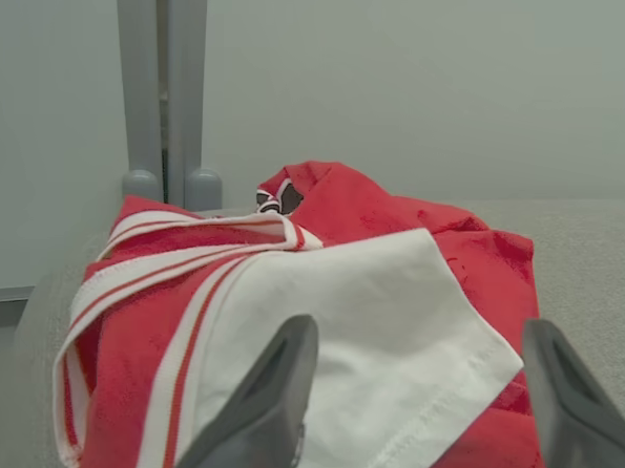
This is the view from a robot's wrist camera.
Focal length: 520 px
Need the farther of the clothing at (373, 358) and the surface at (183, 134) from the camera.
The surface at (183, 134)

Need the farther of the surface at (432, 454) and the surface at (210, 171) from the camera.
The surface at (210, 171)

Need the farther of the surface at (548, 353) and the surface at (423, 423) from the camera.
The surface at (423, 423)

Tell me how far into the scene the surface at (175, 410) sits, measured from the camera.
17.1 cm

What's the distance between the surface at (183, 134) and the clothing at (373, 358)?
50.4 cm

